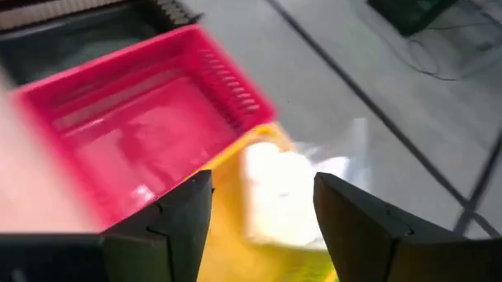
[request] To bring the red tray @ (x=138, y=116) to the white sachet @ (x=280, y=190), should the robot move it toward the left or the right side of the image? Return JSON.
[reply] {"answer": "right"}
[request] Toward the yellow tray @ (x=220, y=249): must the red tray @ (x=138, y=116) shift left or right in the frame? Return JSON.
[reply] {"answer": "right"}
[request] In the image, to move the red tray @ (x=138, y=116) to the yellow tray @ (x=220, y=249), is the direction down or up? Return JSON.
[reply] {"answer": "down"}
[request] Which direction in the image, down or up, should the white sachet @ (x=280, y=190) be moved toward the red tray @ (x=138, y=116)? Return JSON.
[reply] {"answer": "up"}
